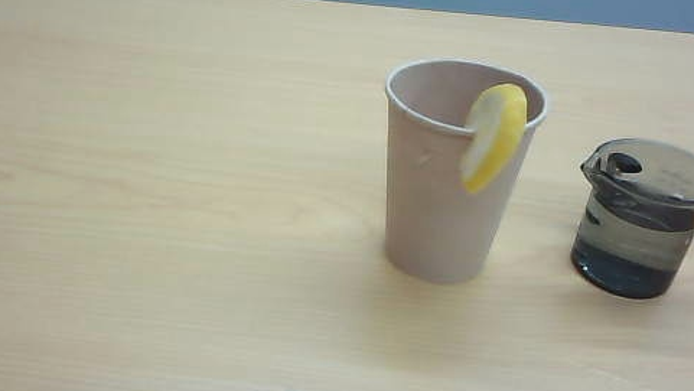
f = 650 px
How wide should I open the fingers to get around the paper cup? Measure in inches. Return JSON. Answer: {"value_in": 2.3}
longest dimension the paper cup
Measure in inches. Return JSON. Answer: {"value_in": 4.3}
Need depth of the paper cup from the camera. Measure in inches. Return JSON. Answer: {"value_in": 10.9}
